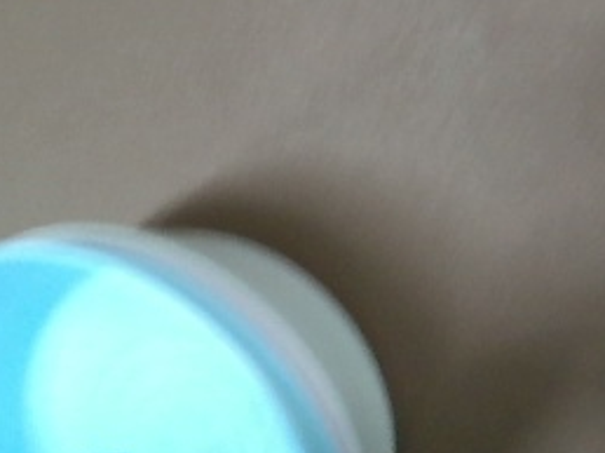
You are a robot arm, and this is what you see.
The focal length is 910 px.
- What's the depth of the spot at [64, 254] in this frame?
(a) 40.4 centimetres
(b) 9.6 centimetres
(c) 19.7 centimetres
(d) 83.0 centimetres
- (c) 19.7 centimetres
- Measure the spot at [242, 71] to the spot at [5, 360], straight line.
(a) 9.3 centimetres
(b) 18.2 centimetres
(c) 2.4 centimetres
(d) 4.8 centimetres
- (a) 9.3 centimetres
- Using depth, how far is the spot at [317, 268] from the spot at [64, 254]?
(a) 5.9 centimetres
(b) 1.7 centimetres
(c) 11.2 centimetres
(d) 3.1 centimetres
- (a) 5.9 centimetres
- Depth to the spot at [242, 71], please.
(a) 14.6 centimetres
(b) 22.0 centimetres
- (b) 22.0 centimetres
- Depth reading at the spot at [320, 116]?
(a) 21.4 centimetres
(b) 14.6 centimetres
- (a) 21.4 centimetres
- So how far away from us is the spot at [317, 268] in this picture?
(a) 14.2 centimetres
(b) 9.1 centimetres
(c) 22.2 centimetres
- (c) 22.2 centimetres
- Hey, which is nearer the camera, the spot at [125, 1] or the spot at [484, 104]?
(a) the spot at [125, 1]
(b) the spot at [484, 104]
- (b) the spot at [484, 104]
